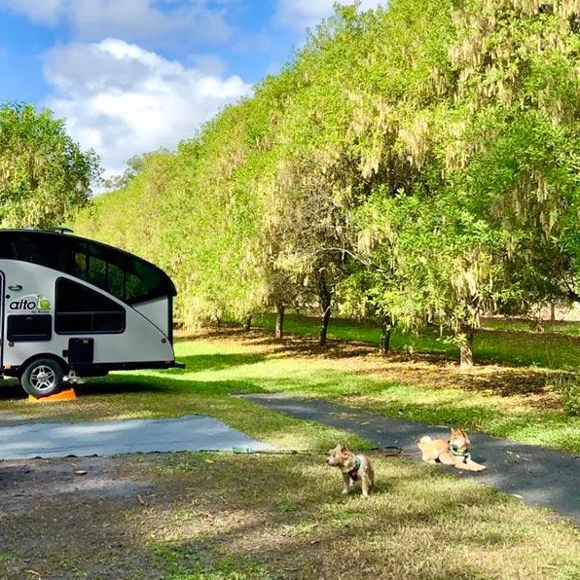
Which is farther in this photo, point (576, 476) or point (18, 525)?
point (576, 476)

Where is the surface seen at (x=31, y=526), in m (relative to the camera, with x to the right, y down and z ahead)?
(-2.13, 1.95, 5.95)

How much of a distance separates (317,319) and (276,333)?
11.1 metres

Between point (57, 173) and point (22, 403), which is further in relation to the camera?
point (57, 173)

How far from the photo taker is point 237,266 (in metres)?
22.8

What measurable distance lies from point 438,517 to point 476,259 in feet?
28.8

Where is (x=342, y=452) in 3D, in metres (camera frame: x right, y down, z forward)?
(0.49, 1.54, 6.98)

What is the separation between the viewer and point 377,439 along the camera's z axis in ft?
33.6

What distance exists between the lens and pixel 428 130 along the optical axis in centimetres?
1714

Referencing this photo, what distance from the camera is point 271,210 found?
21.5m

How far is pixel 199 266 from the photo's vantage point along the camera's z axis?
2721cm

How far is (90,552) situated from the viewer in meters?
5.37

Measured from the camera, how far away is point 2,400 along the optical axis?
14155 mm

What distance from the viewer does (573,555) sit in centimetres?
547

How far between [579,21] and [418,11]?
221 inches

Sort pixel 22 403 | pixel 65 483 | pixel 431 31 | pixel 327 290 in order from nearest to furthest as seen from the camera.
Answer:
1. pixel 65 483
2. pixel 22 403
3. pixel 431 31
4. pixel 327 290

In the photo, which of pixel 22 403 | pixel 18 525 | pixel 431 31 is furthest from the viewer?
pixel 431 31

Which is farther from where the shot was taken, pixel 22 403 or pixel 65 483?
pixel 22 403

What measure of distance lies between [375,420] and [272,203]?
1082 centimetres

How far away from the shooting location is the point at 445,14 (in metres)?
17.1

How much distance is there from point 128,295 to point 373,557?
10.6 meters

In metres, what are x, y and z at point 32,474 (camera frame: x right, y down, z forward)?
(-2.76, 1.97, 7.70)

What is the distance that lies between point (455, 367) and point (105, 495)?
14.6 m
